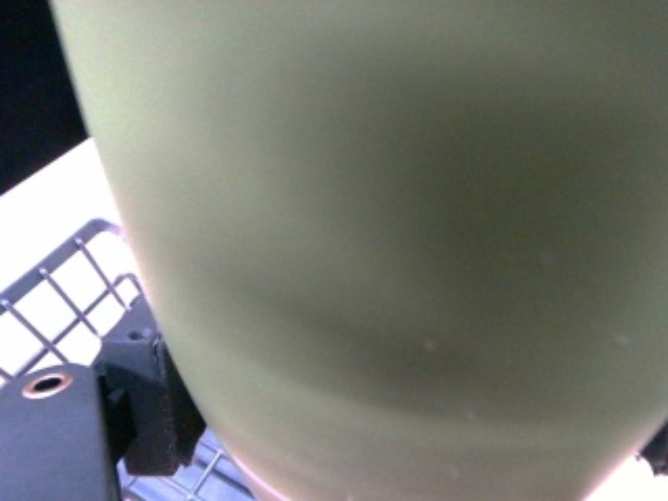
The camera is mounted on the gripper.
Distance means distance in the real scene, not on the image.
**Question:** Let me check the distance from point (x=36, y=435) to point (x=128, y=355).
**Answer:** 1.6 centimeters

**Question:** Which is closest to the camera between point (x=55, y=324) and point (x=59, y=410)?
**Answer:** Point (x=59, y=410)

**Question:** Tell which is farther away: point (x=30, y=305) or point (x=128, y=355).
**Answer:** Point (x=30, y=305)

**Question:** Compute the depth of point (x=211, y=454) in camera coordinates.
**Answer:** 21.8 centimeters

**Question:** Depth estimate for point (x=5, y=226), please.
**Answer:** 38.4 centimeters

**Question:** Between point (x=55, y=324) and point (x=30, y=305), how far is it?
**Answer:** 2.9 centimeters

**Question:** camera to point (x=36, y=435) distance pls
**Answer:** 5.9 centimeters

